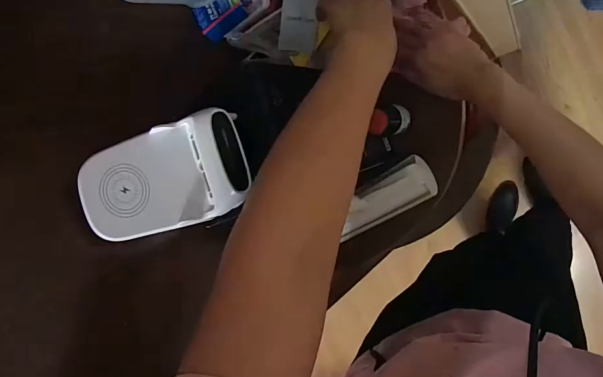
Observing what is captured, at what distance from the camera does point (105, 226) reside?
30.3 centimetres

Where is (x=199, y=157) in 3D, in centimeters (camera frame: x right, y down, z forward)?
(-9.2, -2.7, 35.2)

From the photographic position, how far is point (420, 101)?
0.518m

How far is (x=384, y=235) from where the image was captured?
575mm

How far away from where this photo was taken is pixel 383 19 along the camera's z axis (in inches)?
15.02

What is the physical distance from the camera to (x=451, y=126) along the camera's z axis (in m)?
0.512

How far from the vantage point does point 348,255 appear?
59.5cm

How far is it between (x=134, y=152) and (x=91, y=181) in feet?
0.152

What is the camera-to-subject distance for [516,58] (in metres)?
1.057

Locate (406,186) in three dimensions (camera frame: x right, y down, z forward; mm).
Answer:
(132, -3, 493)

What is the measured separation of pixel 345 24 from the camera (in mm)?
376

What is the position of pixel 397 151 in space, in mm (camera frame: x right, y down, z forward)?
(135, -53, 552)

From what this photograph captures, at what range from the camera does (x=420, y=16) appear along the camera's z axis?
1.555ft
